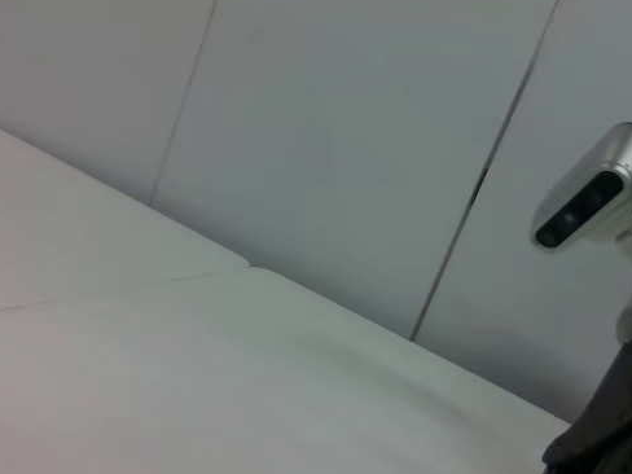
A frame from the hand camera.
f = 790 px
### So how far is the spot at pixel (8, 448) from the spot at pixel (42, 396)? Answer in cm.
6.3 cm.

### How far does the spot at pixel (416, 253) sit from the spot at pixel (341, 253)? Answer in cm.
9.1 cm.

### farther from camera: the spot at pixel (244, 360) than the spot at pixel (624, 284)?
No.

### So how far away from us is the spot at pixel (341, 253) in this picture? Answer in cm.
92.6 cm.

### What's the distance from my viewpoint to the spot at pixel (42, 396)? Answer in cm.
48.0 cm.

